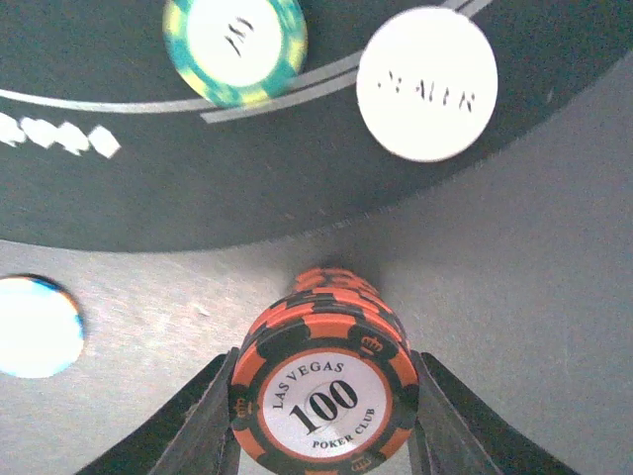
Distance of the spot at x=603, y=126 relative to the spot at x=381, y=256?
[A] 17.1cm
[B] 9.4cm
B
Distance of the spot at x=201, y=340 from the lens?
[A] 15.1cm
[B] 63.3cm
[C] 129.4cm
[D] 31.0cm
A
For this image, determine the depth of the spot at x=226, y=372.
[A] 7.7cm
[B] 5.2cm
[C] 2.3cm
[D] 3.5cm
A
